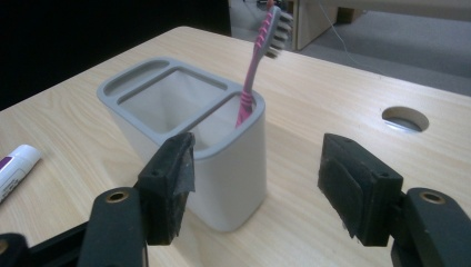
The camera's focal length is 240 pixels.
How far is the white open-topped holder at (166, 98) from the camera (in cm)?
23.5
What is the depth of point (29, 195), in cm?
28.5
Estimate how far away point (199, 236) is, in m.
0.224
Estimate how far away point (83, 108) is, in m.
0.401
